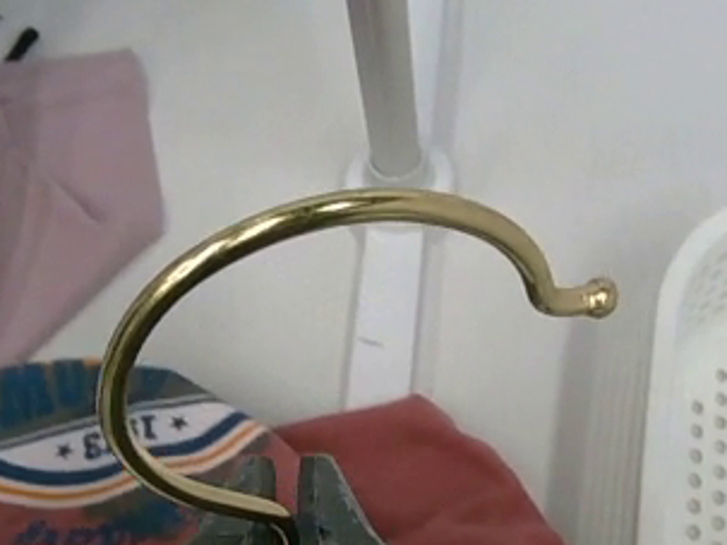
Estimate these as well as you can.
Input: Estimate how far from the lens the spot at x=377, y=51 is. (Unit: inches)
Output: It's roughly 15.3in from the lens.
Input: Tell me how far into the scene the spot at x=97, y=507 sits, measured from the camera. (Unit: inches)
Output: 14.7in from the camera.
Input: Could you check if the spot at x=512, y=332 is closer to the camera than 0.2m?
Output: no
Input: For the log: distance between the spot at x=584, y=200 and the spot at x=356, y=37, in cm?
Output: Straight line: 18.0cm.
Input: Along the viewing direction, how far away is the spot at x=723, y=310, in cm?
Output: The spot at x=723, y=310 sits about 45.9cm away.
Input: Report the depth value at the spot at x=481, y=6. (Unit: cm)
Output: About 57.1cm.
